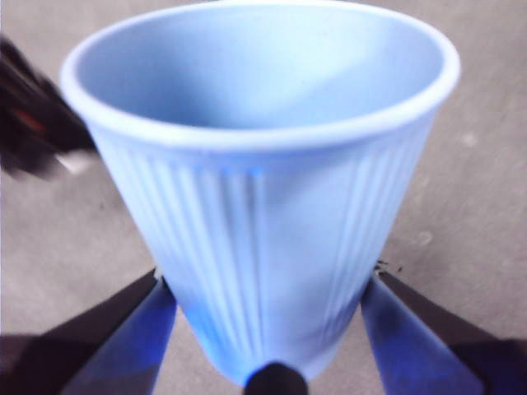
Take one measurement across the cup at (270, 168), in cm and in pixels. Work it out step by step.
Actual span: about 7.3 cm
Edge pixels: (144, 238), (459, 65)
Span in pixels = sqrt((459 - 144)^2 + (238 - 65)^2) = 359 px
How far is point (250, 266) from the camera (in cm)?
7.3
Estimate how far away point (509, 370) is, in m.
0.062
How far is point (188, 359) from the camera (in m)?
0.309
